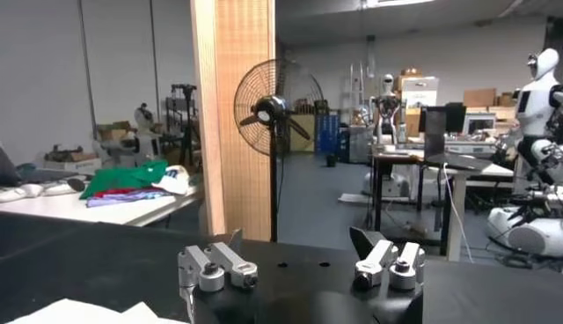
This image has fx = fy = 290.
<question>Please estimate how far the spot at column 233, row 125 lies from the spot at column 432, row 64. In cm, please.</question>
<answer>about 638.3 cm</answer>
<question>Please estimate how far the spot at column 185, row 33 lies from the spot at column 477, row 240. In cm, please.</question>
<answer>about 555.6 cm</answer>
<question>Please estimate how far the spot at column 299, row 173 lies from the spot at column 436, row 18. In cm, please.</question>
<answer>about 450.5 cm</answer>
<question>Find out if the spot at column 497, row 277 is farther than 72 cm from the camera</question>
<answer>no</answer>
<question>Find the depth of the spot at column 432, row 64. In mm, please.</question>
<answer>about 6683 mm</answer>
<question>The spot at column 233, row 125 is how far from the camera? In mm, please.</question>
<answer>about 2005 mm</answer>
